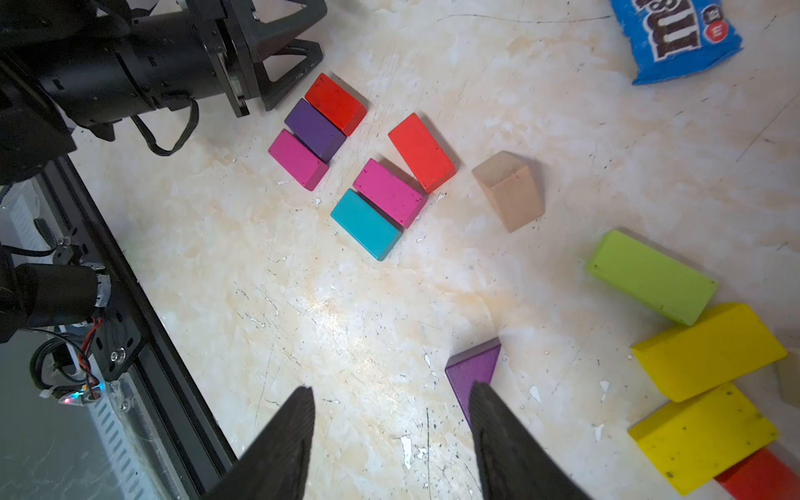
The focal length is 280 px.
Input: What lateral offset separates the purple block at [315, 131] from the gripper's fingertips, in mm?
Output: Left by 74 mm
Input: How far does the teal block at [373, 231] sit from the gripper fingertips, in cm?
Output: 15.3 cm
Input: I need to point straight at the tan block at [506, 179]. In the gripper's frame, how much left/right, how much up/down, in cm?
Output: Right by 8.0 cm, up by 3.5 cm
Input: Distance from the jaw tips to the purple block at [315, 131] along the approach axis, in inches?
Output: 8.7 in
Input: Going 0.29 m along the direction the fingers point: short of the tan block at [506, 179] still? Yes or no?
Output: No
